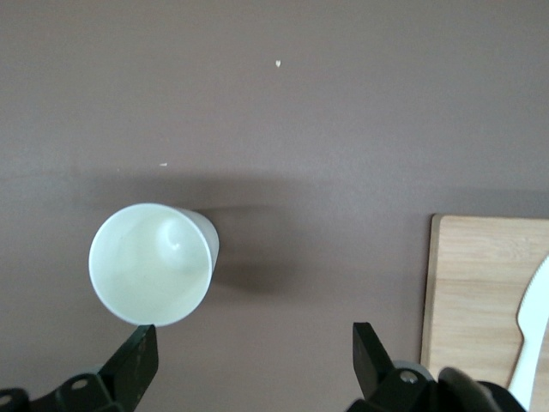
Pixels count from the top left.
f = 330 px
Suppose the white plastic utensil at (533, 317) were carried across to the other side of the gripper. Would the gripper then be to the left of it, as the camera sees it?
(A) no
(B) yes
A

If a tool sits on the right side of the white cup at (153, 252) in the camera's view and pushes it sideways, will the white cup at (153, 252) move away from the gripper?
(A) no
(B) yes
B

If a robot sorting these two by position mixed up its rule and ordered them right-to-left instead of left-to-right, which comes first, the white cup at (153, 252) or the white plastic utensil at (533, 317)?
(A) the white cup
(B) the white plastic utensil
B

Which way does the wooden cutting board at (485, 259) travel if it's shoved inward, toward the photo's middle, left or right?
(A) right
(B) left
B

